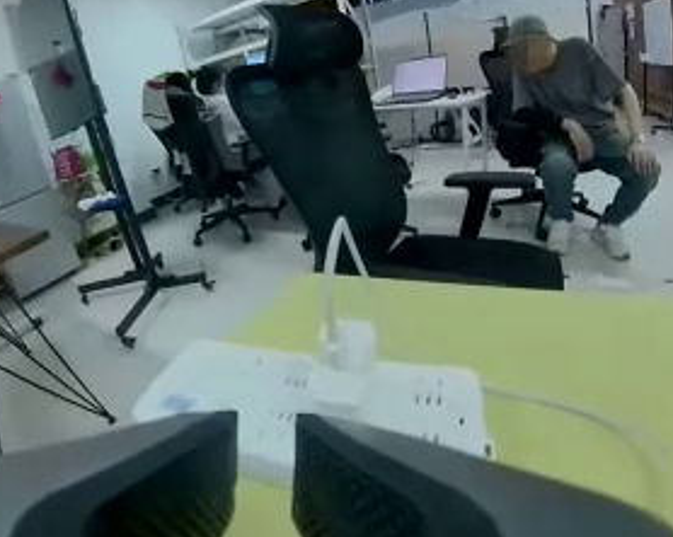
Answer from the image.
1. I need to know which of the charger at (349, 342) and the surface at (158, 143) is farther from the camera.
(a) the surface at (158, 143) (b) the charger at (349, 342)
(a)
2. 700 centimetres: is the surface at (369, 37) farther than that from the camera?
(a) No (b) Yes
(a)
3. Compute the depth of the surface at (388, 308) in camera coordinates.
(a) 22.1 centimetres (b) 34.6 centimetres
(b)
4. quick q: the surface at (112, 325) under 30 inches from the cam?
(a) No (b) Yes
(a)
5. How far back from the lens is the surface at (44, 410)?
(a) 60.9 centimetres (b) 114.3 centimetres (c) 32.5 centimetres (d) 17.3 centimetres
(b)
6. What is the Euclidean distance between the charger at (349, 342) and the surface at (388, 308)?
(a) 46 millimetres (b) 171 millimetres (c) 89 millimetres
(b)
